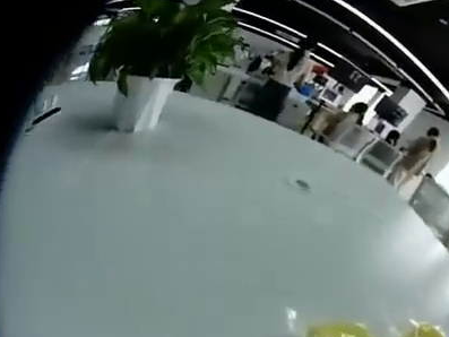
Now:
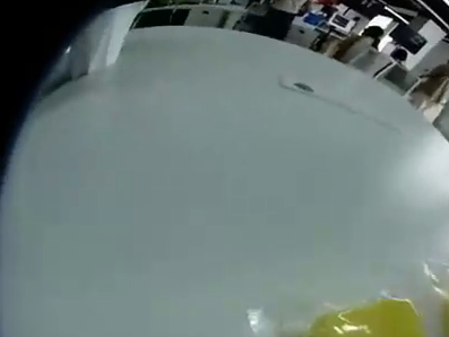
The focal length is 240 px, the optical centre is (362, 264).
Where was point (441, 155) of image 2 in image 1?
[413, 233]
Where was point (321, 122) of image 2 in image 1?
[319, 217]
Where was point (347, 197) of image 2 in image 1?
[337, 273]
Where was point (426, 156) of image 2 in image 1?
[398, 237]
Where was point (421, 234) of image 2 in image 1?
[387, 297]
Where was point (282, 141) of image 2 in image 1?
[295, 234]
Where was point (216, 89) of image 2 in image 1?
[247, 186]
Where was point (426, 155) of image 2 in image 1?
[398, 236]
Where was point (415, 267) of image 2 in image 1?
[382, 317]
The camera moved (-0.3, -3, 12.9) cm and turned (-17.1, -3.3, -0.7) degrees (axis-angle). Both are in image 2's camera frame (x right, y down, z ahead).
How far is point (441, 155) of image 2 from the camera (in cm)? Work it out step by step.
In image 1: (413, 233)
Lens distortion: too large to triangulate
Depth: about 55.2 cm
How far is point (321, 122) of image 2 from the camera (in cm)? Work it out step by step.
In image 1: (319, 217)
Lens distortion: too large to triangulate
Depth: about 27.2 cm
